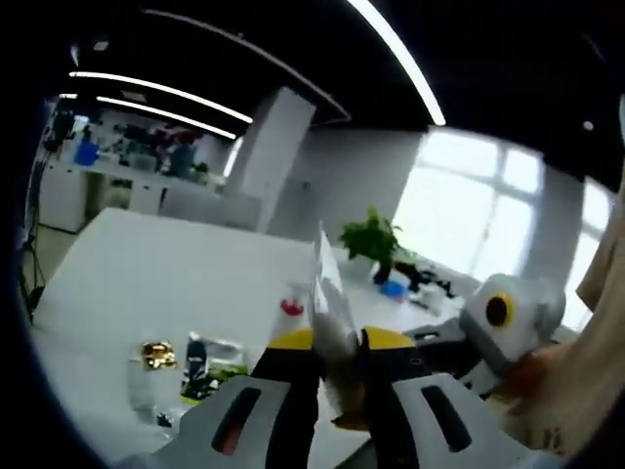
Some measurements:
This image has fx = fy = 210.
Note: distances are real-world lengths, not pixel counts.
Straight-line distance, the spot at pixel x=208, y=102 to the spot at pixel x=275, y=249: 4.35 meters.
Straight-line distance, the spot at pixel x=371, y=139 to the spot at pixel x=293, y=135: 1.13 meters.
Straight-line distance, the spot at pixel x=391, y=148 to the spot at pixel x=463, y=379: 2.87 meters.
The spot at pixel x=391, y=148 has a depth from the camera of 2.54 meters.
